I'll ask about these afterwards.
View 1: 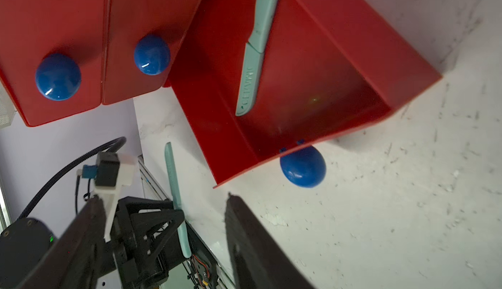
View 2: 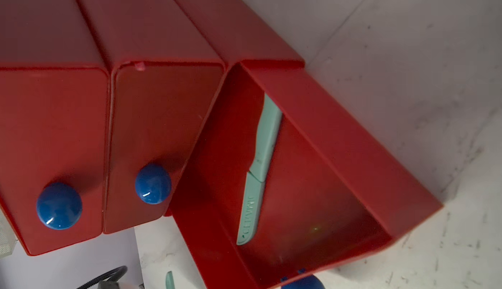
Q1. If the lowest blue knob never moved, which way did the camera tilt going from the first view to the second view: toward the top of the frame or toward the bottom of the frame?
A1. toward the top of the frame

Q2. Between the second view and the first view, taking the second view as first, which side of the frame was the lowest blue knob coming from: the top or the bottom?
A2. the bottom

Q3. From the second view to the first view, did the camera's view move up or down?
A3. down

